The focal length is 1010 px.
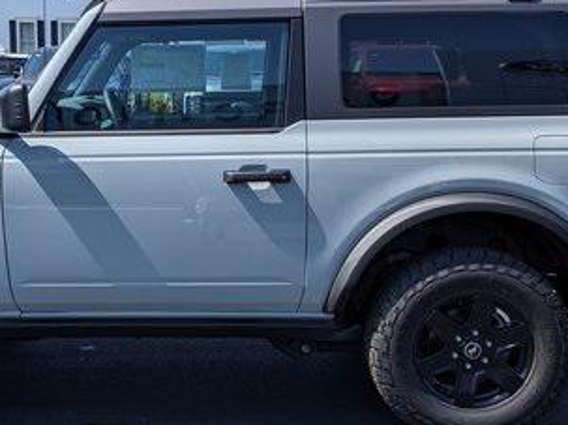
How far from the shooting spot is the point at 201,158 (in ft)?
14.2

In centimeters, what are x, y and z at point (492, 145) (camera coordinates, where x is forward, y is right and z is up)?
(442, 89, 29)

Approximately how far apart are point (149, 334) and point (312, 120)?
4.00 ft

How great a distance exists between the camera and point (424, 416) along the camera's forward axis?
4535 mm

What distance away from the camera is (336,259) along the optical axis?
4443 millimetres

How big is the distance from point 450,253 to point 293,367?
4.87 feet

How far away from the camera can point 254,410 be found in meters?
4.98

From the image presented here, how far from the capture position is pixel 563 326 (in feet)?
14.8

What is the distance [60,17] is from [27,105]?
5115cm

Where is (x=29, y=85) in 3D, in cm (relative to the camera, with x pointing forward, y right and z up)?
(453, -117, 59)

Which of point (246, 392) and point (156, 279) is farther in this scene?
point (246, 392)

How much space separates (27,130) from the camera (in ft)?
14.2

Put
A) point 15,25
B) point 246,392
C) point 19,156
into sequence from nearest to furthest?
1. point 19,156
2. point 246,392
3. point 15,25

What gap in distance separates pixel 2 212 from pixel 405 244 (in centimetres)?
184

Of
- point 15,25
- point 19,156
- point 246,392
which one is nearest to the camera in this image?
point 19,156

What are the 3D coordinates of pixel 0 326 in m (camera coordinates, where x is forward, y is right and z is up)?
(4.47, -1.28, -0.52)

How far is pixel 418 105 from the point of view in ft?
14.7

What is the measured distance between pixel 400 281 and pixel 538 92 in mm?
1019

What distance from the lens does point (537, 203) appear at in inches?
175

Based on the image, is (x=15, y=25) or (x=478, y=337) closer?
(x=478, y=337)

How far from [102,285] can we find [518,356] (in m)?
1.89

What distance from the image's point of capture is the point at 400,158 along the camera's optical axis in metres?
4.40
